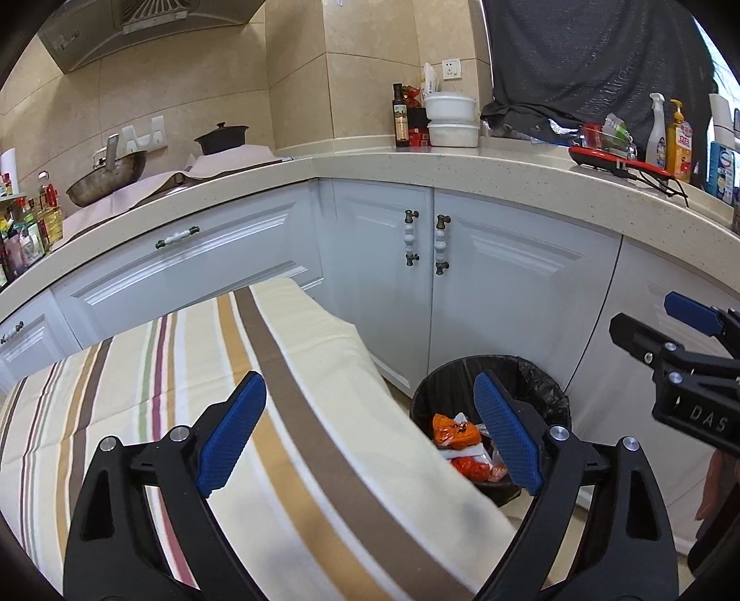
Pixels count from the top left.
Q1. Find the depth of the striped tablecloth at (x=185, y=352). Use inches.
A1. ~12.3 inches

Q2. Find the depth of pixel (x=154, y=427). Use inches.
A2. ~8.2 inches

Q3. Find the depth of pixel (x=553, y=336). Use inches.
A3. ~16.2 inches

